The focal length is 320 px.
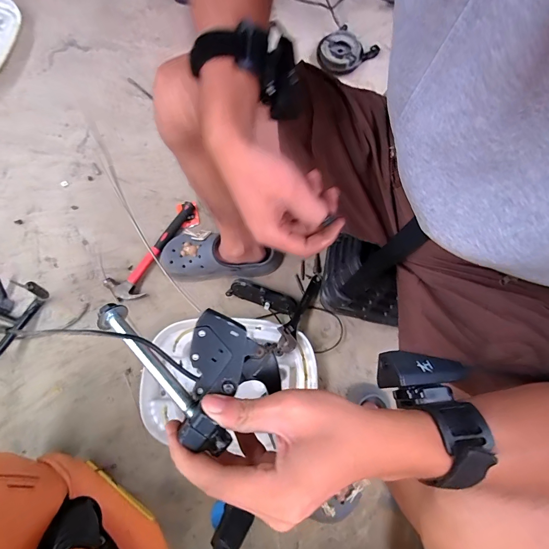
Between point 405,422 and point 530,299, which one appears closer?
point 405,422

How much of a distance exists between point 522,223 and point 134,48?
1109 millimetres

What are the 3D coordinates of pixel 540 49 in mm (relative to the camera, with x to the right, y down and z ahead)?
(156, -132, 189)

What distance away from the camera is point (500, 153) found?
249 millimetres

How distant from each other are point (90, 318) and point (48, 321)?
0.09m

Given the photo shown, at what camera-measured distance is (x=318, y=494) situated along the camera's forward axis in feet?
0.61

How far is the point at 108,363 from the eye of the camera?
2.376 ft

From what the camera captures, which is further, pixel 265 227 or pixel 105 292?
pixel 105 292

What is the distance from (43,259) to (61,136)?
1.109 ft

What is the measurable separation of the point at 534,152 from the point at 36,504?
0.66 m

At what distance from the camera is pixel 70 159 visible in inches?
33.39

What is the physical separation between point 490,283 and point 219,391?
0.34 m

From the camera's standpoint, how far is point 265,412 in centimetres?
21.1

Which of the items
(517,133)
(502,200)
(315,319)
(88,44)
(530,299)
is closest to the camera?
(517,133)

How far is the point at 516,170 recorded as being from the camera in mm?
259

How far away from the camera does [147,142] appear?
864 mm

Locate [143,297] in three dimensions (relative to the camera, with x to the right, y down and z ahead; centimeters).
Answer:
(-30.5, 5.3, 75.0)

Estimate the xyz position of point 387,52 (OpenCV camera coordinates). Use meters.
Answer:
(0.314, -0.617, 0.897)

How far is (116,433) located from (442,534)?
0.65 meters

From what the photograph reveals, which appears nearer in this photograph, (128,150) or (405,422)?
(405,422)

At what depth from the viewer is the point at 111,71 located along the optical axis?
93.0 cm

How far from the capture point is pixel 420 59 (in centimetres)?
22.6

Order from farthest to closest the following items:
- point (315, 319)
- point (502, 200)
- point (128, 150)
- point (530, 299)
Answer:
point (128, 150)
point (315, 319)
point (530, 299)
point (502, 200)
